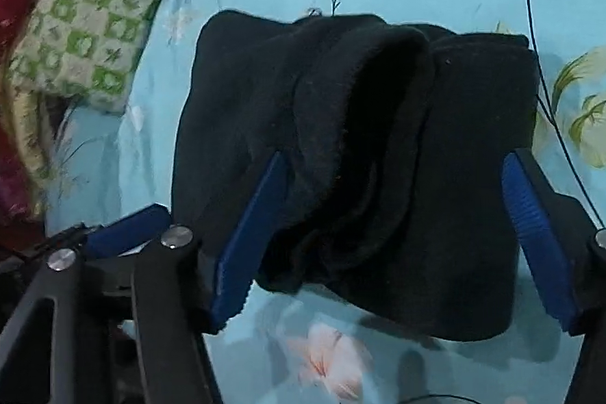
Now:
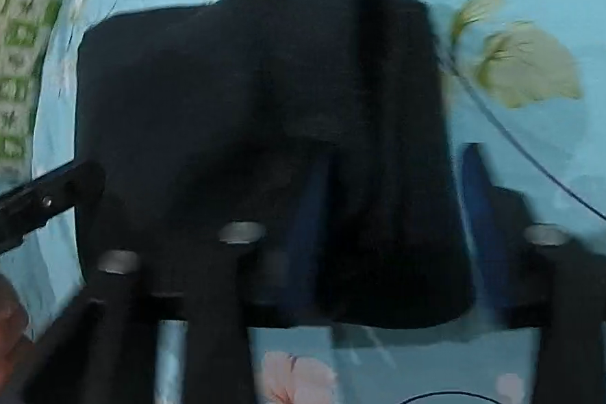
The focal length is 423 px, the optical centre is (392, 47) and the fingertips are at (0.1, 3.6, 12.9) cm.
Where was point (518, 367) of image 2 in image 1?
[528, 393]
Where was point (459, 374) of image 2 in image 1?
[474, 387]
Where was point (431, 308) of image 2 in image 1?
[457, 327]
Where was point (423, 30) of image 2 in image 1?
[525, 76]
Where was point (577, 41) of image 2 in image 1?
out of view
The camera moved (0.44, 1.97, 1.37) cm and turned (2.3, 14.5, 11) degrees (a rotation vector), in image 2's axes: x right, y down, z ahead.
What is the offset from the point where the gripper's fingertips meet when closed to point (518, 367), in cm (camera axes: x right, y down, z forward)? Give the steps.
Match in image 1: (528, 393)
Lens distortion: too large to triangulate
Depth ≈ 12.5 cm
Right of the camera ≈ 4.9 cm
Down from the camera ≈ 12.6 cm
Offset = (right, down, depth) − fingertips = (4.9, 12.6, 12.5) − (0.1, 3.6, 12.9) = (4.8, 9.0, -0.4) cm
Is that point where the fingertips would close? no
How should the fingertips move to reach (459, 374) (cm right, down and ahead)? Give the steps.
Match in image 1: (474, 387)
Lens distortion: too large to triangulate
Depth ≈ 13.4 cm
Right of the camera ≈ 2.8 cm
Down from the camera ≈ 13.6 cm
Offset = (right, down, depth) − fingertips = (2.8, 13.6, 13.4) − (0.1, 3.6, 12.9) = (2.7, 10.0, 0.5) cm
Is that point where the fingertips would close? no
